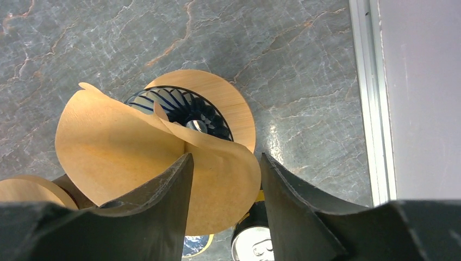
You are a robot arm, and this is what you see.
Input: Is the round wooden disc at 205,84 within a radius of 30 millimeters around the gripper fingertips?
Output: nope
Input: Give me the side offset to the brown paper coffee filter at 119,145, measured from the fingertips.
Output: left 72 millimeters
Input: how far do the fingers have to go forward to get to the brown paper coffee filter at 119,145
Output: ~11 millimeters
